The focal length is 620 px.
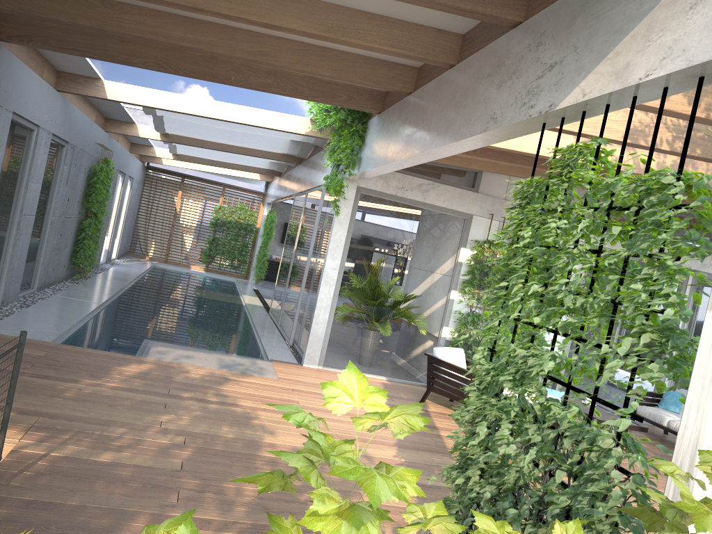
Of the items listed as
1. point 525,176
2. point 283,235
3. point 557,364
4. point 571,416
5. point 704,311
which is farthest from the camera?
point 283,235

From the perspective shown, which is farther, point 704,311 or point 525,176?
point 704,311

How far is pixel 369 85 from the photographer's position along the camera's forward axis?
6.15m

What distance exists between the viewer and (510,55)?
404 centimetres

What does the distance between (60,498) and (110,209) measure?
12.9m

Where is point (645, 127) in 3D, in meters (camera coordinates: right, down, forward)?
(2.65, -1.28, 5.64)

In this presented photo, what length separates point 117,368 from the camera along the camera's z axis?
6454 millimetres

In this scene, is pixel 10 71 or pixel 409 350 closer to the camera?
pixel 10 71

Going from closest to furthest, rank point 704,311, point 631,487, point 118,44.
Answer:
point 631,487 → point 118,44 → point 704,311

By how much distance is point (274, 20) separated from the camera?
474 cm

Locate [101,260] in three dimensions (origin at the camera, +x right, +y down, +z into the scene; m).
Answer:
(-6.66, -0.17, 16.16)

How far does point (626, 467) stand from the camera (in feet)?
23.0

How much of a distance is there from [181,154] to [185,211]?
4681 mm

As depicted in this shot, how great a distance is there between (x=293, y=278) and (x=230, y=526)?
7.94 meters

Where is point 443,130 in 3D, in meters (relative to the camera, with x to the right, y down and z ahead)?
(0.71, -1.11, 5.02)

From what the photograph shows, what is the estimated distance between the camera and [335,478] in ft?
15.5

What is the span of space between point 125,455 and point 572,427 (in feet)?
10.0

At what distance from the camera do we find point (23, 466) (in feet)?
12.4

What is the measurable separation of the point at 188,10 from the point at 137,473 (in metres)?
3.37

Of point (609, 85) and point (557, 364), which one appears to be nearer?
point (609, 85)

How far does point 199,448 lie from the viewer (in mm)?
4717

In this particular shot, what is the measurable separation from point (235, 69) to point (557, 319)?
5192mm

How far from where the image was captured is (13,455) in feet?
12.8
